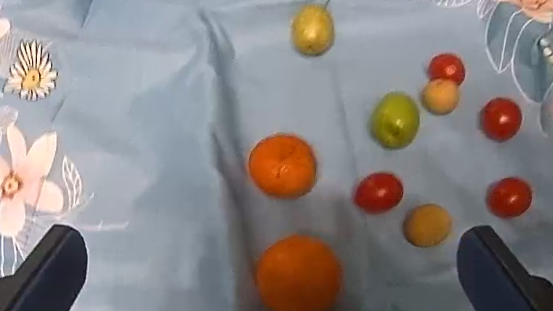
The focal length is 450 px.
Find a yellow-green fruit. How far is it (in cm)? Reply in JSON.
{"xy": [314, 22], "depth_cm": 35.2}
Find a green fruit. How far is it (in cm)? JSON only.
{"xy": [394, 121], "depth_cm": 28.5}
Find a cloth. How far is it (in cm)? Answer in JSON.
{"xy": [100, 89], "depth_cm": 34.1}
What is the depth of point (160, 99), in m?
0.32
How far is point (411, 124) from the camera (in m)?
0.29
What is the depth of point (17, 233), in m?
0.26
